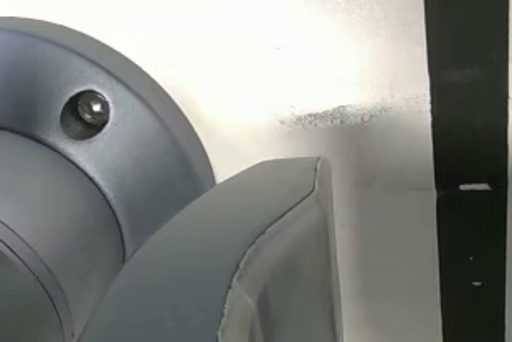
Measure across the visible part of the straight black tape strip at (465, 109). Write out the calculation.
Actual span ≈ 1.9 cm
Edge pixels: (431, 109), (507, 109)
Span in the image = 507 − 431 = 76 px
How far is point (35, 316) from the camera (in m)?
0.140
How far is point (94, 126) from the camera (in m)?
0.168
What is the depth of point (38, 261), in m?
0.144
